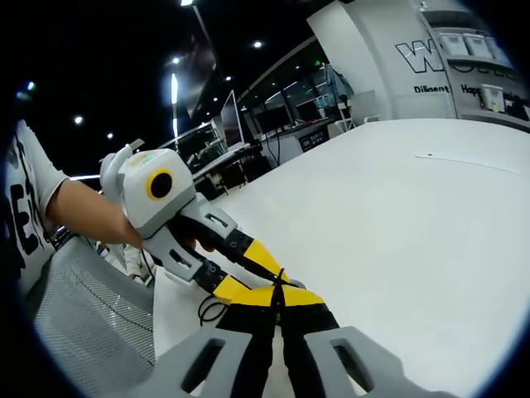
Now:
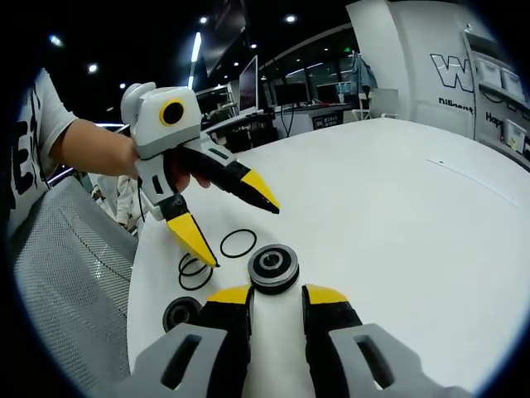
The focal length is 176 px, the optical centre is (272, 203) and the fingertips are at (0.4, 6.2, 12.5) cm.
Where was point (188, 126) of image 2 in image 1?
[180, 192]
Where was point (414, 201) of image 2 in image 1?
[410, 205]
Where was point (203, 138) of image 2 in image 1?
[199, 200]
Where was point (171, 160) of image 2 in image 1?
[174, 225]
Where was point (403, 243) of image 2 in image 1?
[405, 249]
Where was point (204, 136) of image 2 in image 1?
[200, 197]
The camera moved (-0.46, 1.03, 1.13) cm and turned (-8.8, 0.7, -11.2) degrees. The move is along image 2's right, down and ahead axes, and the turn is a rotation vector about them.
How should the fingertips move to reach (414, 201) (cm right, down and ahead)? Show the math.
Same point in image 1: (410, 205)
Lens distortion: too large to triangulate
Estimated depth: about 17.6 cm
Right of the camera: about 18.7 cm
Down from the camera: about -0.3 cm
From the fingertips = (right, down, depth) - fingertips = (18.7, -0.3, 17.6) - (0.4, 6.2, 12.5) = (18.3, -6.5, 5.1) cm
Between the fingers? no
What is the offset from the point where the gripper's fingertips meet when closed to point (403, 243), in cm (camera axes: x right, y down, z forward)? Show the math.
Same point in image 1: (405, 249)
Lens distortion: too large to triangulate
Estimated depth: about 13.3 cm
Right of the camera: about 12.8 cm
Down from the camera: about 3.8 cm
From the fingertips = (right, down, depth) - fingertips = (12.8, 3.8, 13.3) - (0.4, 6.2, 12.5) = (12.4, -2.4, 0.8) cm
Between the fingers? no
